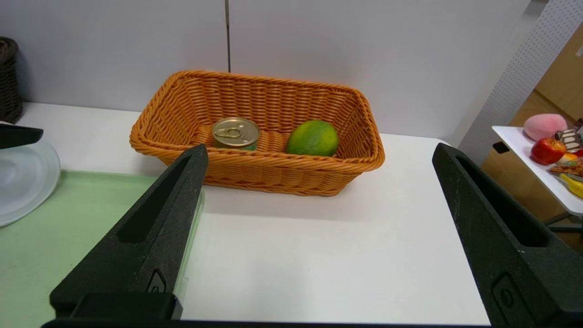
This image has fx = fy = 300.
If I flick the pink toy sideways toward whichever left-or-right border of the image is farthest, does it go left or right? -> left
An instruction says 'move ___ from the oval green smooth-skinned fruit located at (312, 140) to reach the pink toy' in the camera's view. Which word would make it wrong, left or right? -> left
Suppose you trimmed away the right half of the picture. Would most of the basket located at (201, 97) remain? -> yes
